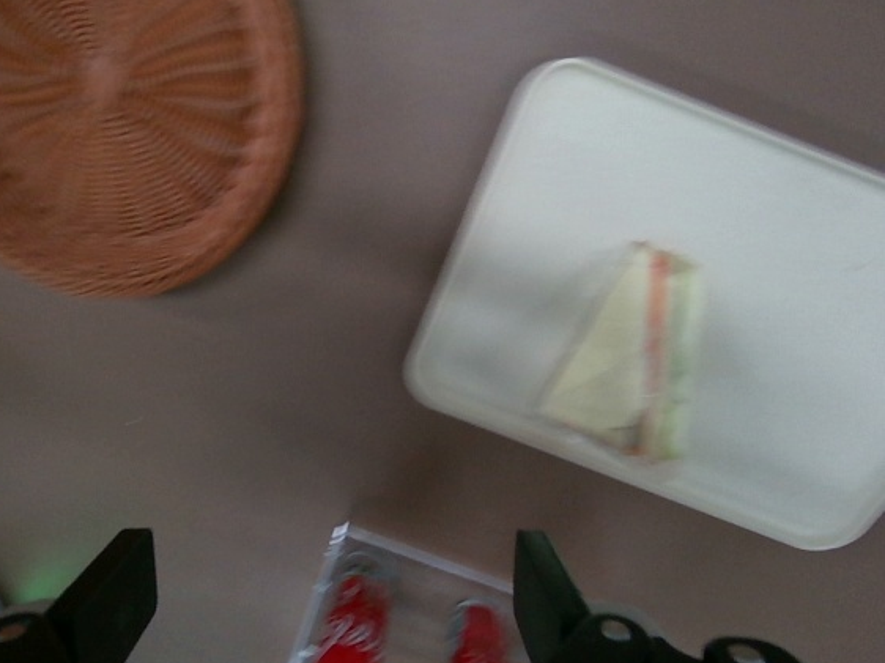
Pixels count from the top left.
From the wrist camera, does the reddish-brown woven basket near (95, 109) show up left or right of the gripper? Left
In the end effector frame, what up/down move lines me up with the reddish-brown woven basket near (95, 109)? Up 0.171 meters
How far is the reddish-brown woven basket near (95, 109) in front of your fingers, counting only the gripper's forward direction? 0.305 meters
